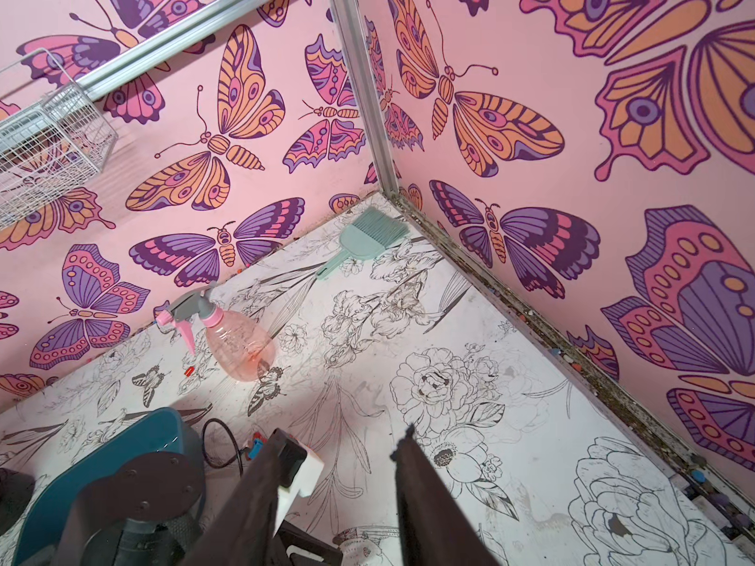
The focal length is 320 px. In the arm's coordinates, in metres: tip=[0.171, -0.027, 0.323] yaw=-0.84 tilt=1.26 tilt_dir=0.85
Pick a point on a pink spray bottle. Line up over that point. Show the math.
Pink spray bottle: at (240, 343)
Spot straight below the gripper: (455, 565)
Error right in the image ≈ -0.248 m
Error up in the image ≈ 0.239 m
Image right, in the arm's axes = (cos(yaw), sin(yaw)) = (cos(-0.84), sin(-0.84)) = (0.667, -0.745)
Image up, in the arm's axes = (-sin(yaw), cos(yaw)) = (0.745, 0.667)
Move = error right · image right + error up · image up = -0.248 · (0.667, -0.745) + 0.239 · (0.745, 0.667) = (0.013, 0.344) m
New position = tip + move = (0.171, -0.027) + (0.013, 0.344) = (0.184, 0.317) m
Length of the move = √(0.013² + 0.344²) = 0.344 m
Lined up to begin with (within 0.02 m)? 0.344 ≥ 0.02, so no
